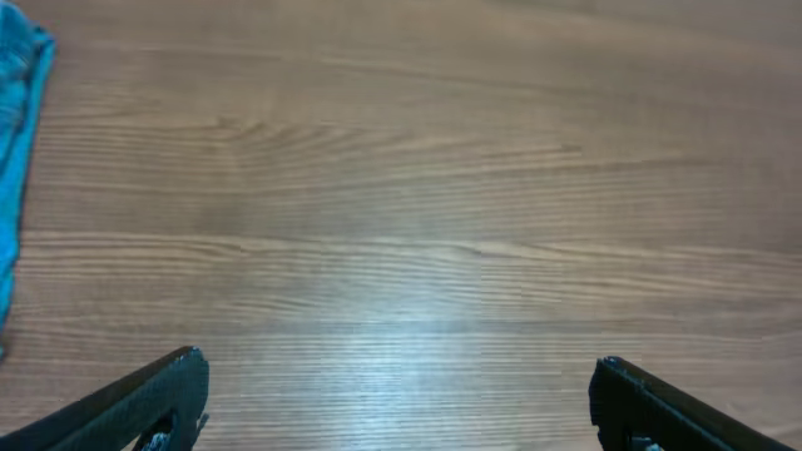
[request] For alignment with the fabric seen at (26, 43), is a rightward move of the end effector required?
[reply] no
[request] Looking at this photo, what's the depth of the fabric?
[reply] 33.3 centimeters
[request] Need the vertical delta between the gripper's pointing axis and the fabric in end-effector coordinates.
[reply] 6.1 centimeters up
